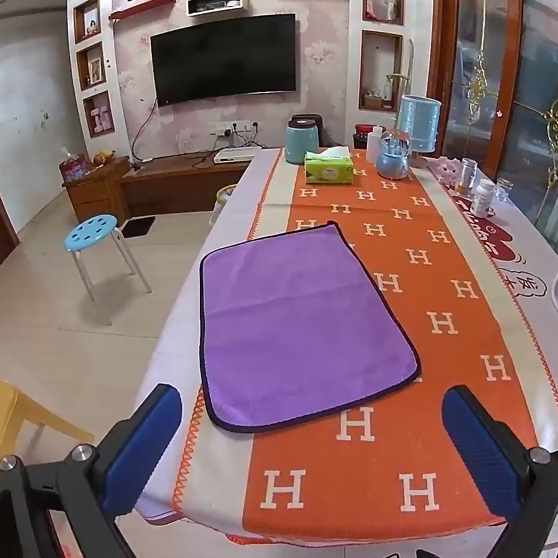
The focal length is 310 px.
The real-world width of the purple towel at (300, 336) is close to 29.1 centimeters.
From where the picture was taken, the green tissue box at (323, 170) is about 79.5 centimeters away.
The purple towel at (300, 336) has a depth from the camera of 43.8 centimeters.
